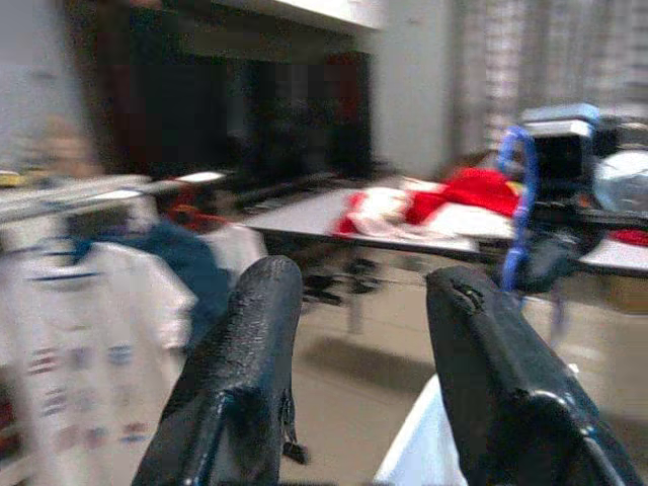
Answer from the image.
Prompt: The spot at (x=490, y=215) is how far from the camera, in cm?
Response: 107.7 centimeters.

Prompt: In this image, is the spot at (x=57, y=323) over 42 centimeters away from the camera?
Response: Yes.

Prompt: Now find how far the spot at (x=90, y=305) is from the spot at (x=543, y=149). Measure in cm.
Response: 88.4 centimeters.

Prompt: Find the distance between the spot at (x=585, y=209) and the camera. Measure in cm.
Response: 26.8 centimeters.

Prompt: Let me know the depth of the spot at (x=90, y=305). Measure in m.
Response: 0.848 meters.

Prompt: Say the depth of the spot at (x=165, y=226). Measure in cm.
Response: 92.9 centimeters.

